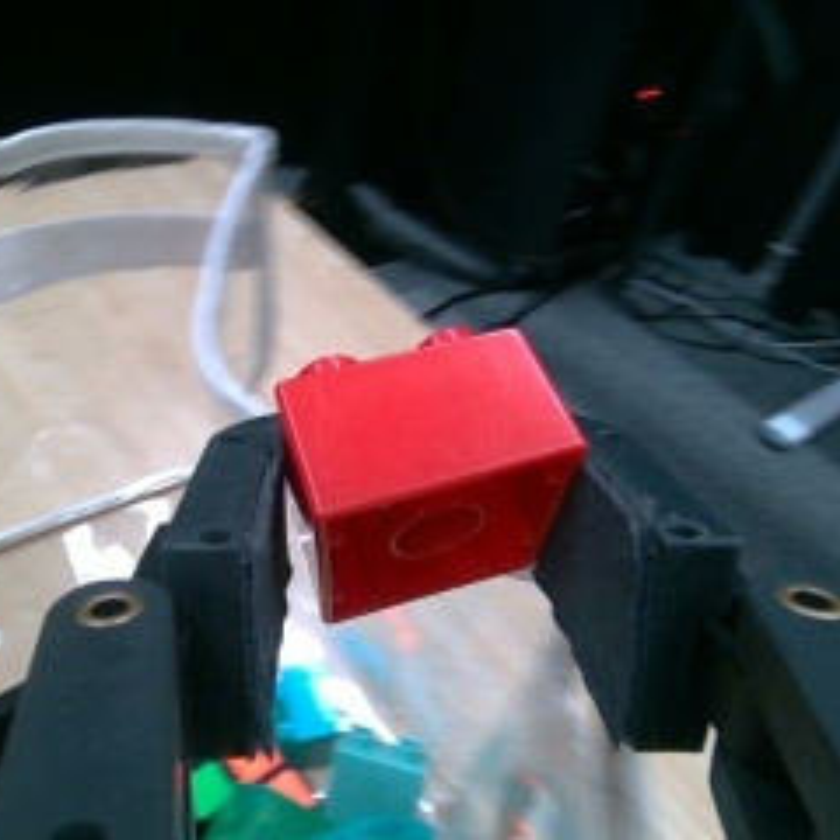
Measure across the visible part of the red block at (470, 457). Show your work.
Actual span ~ 3.2 cm
Opposite edges: (299, 497), (579, 433)
Span in the image = sqrt((579 - 299)**2 + (497 - 433)**2) = 287 px
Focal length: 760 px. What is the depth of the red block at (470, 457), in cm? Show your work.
Depth = focal length * actual span / span in the image = 760 * 3.2 / 287 = 8.5 cm
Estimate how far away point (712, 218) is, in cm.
195.5
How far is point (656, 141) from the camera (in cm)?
167.8
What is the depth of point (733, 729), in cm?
6.9
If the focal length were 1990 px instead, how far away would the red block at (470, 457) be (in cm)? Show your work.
Depth = focal length * actual span / span in the image = 1990 * 3.2 / 287 = 22.2 cm
